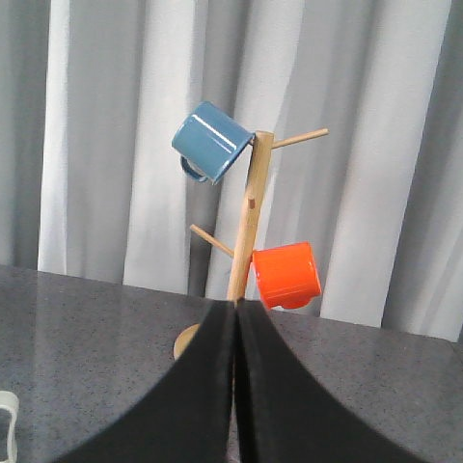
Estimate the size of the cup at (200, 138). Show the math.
True span ≈ 6.8 cm
Edge pixels: (182, 124), (232, 163)
Apparent span = sqrt((232 - 182)^2 + (163 - 124)^2) = 63 px
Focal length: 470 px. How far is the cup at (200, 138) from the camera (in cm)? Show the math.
Distance = focal length * true span / apparent span = 470 * 6.8 / 63 = 50.7 cm
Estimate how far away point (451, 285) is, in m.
0.704
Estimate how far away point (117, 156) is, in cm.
72.0
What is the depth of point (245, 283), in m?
0.571
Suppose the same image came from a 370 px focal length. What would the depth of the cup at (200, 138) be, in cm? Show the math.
Distance = focal length * true span / apparent span = 370 * 6.8 / 63 = 39.9 cm
